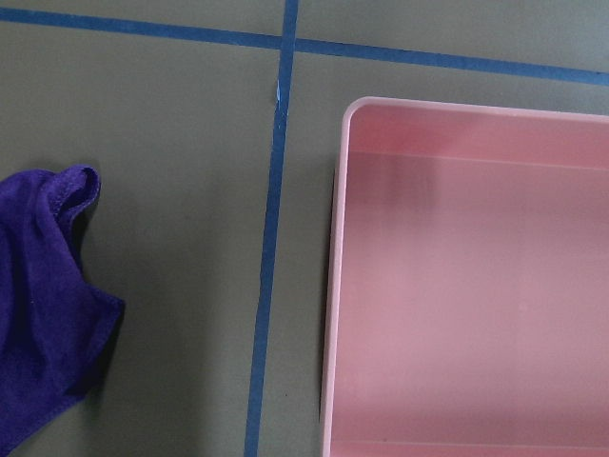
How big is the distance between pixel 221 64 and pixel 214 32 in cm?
2.4

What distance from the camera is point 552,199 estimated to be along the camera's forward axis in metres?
0.33

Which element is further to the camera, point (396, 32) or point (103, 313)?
point (396, 32)

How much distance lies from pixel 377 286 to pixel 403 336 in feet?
0.14

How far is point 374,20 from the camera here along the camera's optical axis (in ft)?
1.10

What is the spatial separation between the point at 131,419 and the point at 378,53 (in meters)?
0.33

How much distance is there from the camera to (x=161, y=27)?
1.077 feet

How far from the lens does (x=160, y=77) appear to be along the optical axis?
328 mm

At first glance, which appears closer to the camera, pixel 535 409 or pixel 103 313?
pixel 103 313

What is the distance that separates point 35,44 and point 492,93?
34.6 centimetres

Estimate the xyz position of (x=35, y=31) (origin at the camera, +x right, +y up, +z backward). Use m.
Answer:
(-0.200, 0.144, -0.324)

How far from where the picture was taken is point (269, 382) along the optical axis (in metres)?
0.33

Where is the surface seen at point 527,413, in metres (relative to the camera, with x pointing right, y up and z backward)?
(0.170, -0.143, -0.337)

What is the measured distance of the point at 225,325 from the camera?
1.084ft

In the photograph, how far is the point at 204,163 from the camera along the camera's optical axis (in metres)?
0.33

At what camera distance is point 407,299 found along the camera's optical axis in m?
0.33
